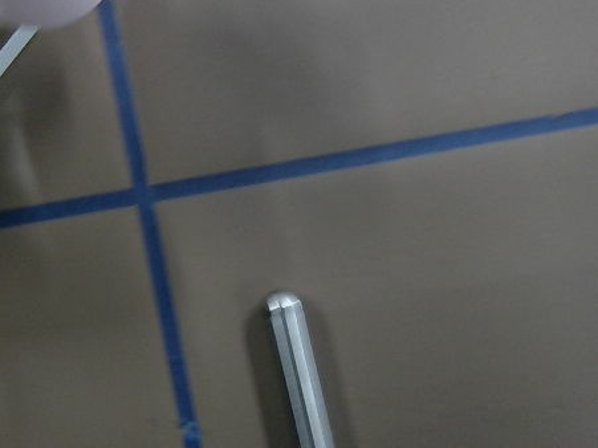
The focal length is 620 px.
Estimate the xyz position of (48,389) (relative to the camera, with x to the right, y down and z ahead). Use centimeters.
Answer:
(-13.9, 9.2, 33.5)

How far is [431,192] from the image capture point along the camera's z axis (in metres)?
0.345

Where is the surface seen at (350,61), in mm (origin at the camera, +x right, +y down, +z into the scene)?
(28, -89, 344)

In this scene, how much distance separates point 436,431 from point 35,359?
0.746 ft

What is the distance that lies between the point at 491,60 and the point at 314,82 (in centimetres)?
9.8

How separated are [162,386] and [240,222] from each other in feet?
0.333

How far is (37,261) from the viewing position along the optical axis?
1.101 ft

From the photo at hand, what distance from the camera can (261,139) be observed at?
341 millimetres

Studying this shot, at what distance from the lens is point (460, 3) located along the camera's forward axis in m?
0.347

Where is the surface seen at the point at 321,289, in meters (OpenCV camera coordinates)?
(0.012, 0.036, 0.342)

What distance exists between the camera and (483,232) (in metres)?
0.346

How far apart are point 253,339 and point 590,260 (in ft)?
0.631

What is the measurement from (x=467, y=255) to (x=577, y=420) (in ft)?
0.368

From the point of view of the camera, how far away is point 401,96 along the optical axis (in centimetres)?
34.5

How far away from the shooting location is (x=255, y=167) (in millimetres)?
341

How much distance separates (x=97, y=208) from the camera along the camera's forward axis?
13.28 inches

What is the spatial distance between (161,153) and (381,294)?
0.475ft

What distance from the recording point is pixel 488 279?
346 millimetres
